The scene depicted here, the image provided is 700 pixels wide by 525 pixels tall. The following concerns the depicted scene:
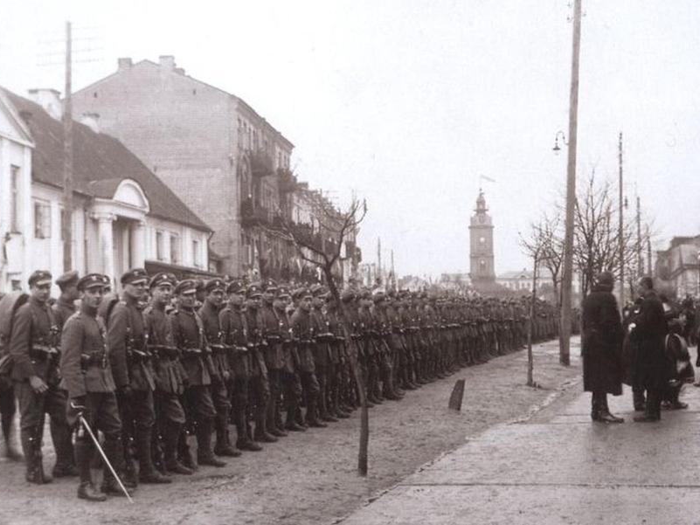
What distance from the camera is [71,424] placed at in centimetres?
850

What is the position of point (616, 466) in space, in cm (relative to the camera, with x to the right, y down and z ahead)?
(240, 183, 890)

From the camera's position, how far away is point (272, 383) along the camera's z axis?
41.1ft

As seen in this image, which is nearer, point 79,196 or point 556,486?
point 556,486

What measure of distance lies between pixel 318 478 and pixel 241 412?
7.55ft

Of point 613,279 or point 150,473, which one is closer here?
point 150,473

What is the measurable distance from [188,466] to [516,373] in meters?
14.2

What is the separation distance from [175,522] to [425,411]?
26.9 feet

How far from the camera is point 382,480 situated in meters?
9.22

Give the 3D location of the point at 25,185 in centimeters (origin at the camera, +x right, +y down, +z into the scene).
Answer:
(-265, -63, 814)

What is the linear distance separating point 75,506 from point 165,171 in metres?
34.5

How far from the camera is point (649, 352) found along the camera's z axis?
40.9ft

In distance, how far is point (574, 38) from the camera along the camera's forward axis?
82.1ft

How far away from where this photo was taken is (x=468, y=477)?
860 cm

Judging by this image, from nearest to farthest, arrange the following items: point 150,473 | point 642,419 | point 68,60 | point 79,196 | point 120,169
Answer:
point 68,60 → point 150,473 → point 642,419 → point 79,196 → point 120,169

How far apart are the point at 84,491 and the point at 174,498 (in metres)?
0.76

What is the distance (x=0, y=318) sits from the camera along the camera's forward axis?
408 inches

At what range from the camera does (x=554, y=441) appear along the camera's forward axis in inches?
416

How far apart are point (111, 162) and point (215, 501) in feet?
96.5

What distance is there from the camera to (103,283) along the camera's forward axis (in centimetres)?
889

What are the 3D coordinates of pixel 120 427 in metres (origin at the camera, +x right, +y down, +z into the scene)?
(-2.01, 1.45, 8.73)

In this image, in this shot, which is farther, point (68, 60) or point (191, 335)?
point (191, 335)

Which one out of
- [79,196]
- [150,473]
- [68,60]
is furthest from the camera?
[79,196]
